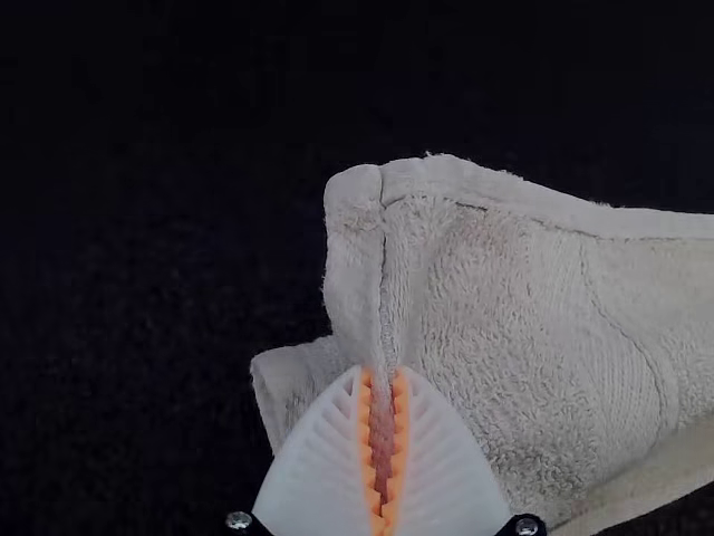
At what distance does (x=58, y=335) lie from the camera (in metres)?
0.186

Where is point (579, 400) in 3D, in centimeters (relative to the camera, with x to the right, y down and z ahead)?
(5.1, 3.3, 15.7)

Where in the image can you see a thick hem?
(536,213)

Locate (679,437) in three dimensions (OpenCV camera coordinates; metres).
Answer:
(0.085, 0.046, 0.156)

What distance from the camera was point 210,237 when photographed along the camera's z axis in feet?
0.697

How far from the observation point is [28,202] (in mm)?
205

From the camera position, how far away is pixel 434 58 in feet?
0.881

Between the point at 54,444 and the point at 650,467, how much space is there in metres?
0.188

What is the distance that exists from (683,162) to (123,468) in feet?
0.920

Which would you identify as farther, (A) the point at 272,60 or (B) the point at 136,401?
(A) the point at 272,60

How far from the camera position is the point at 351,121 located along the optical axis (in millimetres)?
244

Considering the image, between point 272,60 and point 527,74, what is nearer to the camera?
point 272,60

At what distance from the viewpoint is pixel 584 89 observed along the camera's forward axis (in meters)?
0.278

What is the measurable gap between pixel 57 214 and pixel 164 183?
0.153 feet

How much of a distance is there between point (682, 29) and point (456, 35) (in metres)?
0.174

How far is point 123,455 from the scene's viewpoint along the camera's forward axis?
0.573 feet

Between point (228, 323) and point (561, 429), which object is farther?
point (228, 323)

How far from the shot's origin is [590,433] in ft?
0.502
